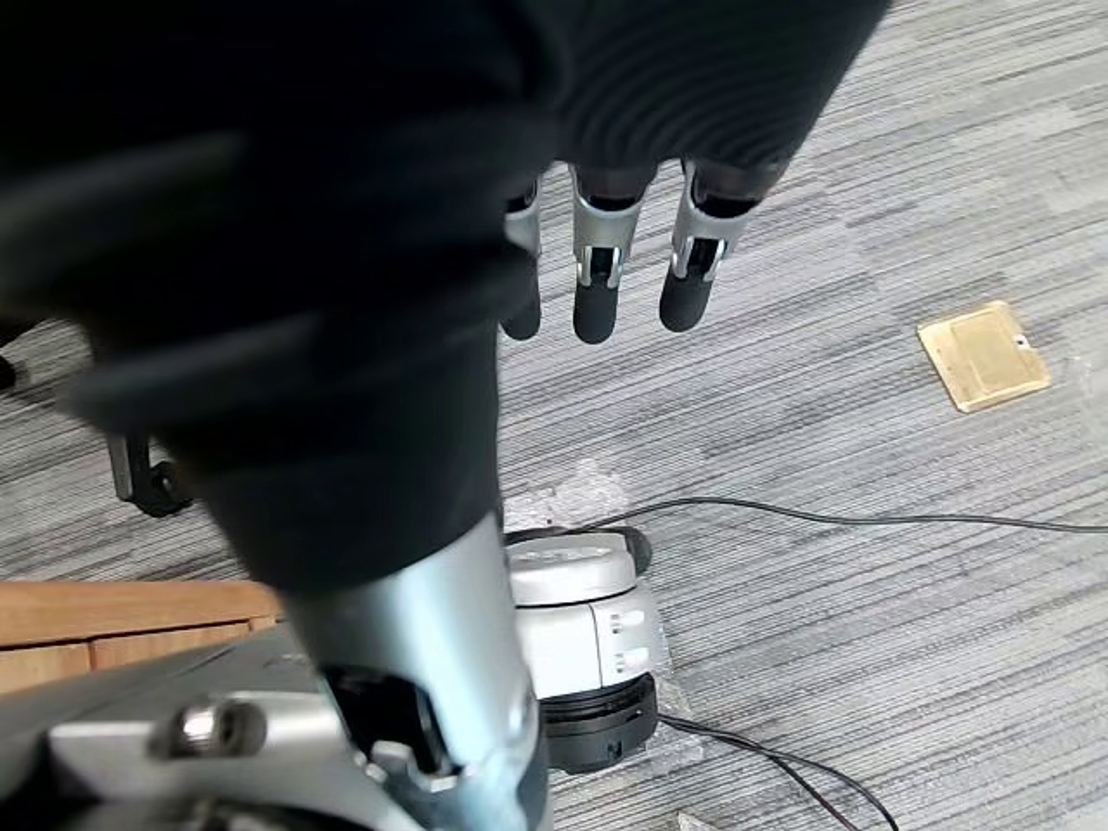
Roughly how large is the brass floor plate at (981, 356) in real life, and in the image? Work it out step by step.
Actual size ≈ 12.3 cm
Edges: (936, 372), (1027, 342)
Apparent size = √((1027 − 936)² + (372 − 342)²) = 96 px
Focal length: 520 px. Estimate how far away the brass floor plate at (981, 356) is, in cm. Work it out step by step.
Depth = focal length × actual size / apparent size = 520 × 12.3 / 96 = 66.6 cm
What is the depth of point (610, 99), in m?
0.068
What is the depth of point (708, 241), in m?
0.141
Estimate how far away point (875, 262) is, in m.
0.704
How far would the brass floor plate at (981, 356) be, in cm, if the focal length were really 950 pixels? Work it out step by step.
Depth = focal length × actual size / apparent size = 950 × 12.3 / 96 = 121.7 cm
